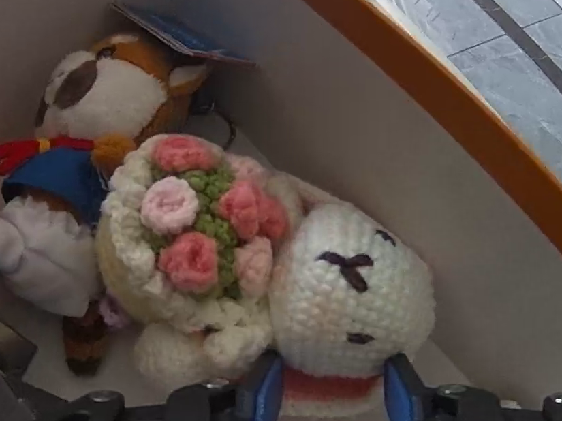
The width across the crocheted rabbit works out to 51 millimeters.
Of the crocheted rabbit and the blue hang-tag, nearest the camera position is the crocheted rabbit.
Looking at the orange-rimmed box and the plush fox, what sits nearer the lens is the orange-rimmed box.
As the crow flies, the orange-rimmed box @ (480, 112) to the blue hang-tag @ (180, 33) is 119 millimeters.
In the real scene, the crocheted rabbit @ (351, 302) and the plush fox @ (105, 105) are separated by 106 millimeters, point to point.
